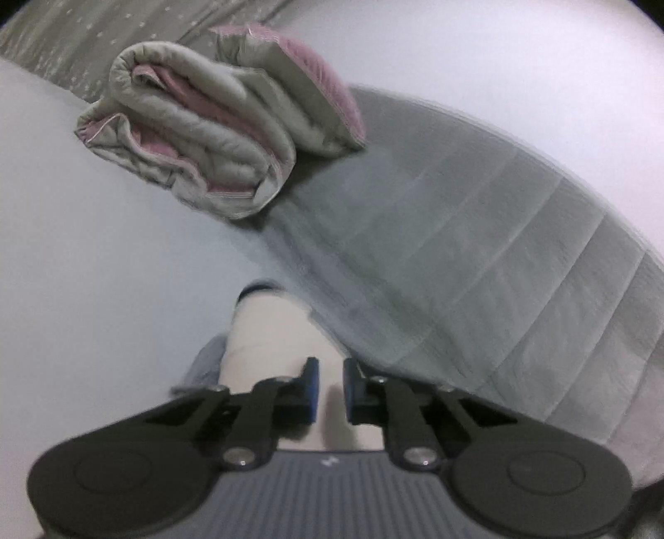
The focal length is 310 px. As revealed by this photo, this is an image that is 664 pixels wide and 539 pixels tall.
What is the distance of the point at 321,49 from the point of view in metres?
1.306

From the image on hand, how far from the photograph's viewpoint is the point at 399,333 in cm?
55.8

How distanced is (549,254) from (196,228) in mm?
678

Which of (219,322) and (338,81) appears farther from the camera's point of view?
(338,81)

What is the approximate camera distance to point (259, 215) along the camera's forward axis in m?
0.767

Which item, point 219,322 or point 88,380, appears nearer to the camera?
point 88,380

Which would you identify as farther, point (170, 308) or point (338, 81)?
point (338, 81)

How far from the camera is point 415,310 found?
568mm

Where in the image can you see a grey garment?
(203,365)

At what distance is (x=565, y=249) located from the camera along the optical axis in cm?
50.8

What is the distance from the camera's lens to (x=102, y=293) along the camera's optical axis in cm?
20.4

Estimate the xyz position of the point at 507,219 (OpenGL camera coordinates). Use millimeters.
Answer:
(384, 159, -578)

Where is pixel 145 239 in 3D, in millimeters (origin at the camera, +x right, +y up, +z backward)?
(-224, 65, -329)

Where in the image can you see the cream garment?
[270, 332]

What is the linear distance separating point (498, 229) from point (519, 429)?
623mm

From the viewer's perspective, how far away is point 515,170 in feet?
2.022

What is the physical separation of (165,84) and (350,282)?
549 millimetres

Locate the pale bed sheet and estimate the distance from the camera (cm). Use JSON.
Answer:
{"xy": [104, 270], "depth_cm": 22.6}

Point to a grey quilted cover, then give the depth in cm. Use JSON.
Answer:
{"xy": [477, 270], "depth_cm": 55.8}

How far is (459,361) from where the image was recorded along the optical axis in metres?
0.499

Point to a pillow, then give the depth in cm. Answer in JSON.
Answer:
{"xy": [299, 83], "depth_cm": 57.9}

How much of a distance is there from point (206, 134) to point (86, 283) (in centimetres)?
46.4
